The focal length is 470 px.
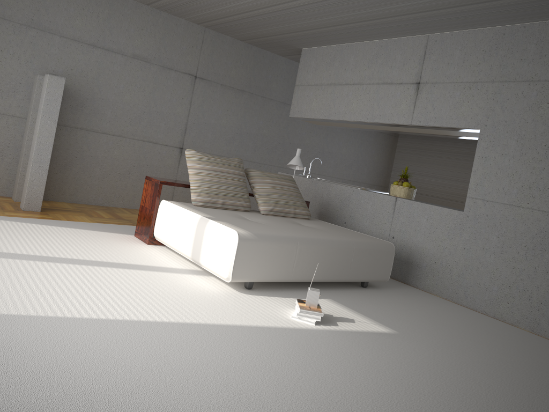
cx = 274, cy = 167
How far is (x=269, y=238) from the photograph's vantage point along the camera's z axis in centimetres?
418

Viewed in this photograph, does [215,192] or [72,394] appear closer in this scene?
[72,394]

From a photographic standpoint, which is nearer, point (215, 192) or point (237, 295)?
point (237, 295)

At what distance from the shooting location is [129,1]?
7099 mm

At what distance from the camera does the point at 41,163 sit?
5.77 meters

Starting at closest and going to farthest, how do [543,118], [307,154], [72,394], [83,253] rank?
[72,394]
[83,253]
[543,118]
[307,154]

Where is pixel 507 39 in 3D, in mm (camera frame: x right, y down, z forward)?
(2585, -1423, 5247)

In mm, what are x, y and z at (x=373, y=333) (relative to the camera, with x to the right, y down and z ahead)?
(763, 1274, 3655)

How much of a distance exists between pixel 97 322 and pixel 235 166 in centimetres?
301

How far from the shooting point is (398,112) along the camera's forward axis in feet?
20.6

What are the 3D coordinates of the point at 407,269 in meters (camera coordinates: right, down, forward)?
(1.63, 1.25, 5.82)

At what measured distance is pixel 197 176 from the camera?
5.26 m

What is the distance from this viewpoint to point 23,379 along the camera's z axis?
2081 millimetres

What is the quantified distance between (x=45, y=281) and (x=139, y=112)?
437cm

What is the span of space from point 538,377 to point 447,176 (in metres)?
7.12

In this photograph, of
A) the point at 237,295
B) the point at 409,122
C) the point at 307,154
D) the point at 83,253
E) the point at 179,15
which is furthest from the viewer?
the point at 307,154

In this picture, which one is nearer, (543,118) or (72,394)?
(72,394)

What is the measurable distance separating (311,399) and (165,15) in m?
6.48

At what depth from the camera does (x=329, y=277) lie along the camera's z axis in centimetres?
467

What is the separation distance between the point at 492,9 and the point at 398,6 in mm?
980

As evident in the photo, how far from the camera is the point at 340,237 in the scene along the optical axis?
4.87 metres

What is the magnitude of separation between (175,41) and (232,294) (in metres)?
4.95

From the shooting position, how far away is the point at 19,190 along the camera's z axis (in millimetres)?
6201
